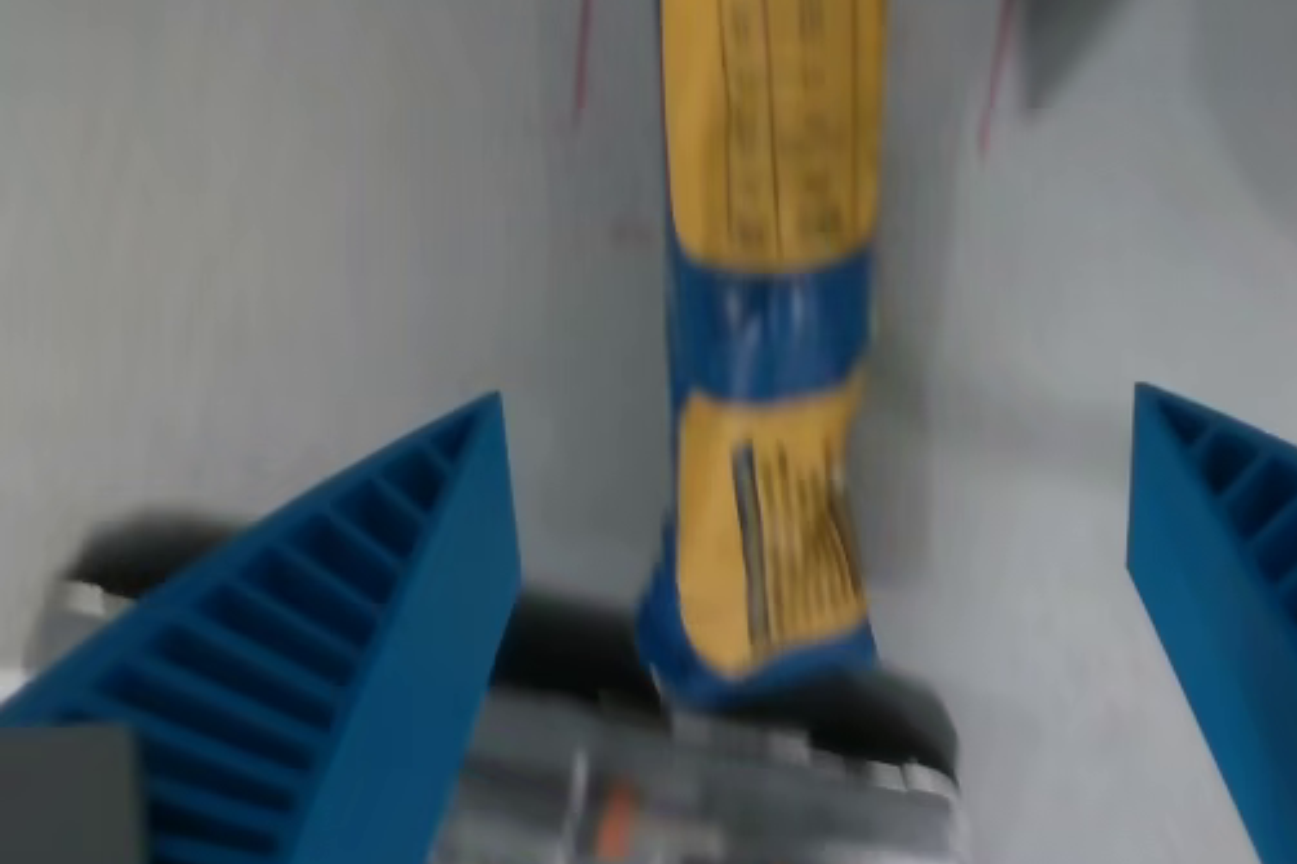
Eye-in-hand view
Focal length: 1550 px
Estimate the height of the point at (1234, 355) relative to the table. Approx. 0.0 centimeters.
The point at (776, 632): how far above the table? Approx. 2.9 centimeters.
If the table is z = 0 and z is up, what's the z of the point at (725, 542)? Approx. 3.2 centimeters.
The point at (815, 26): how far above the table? Approx. 3.6 centimeters.
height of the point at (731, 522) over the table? Approx. 3.2 centimeters.
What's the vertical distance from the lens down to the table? Approx. 24.9 centimeters.
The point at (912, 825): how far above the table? Approx. 1.9 centimeters.
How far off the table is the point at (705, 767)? Approx. 1.7 centimeters.
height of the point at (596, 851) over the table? Approx. 2.0 centimeters.
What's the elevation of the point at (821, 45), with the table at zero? Approx. 3.6 centimeters.
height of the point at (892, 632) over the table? Approx. 0.0 centimeters.
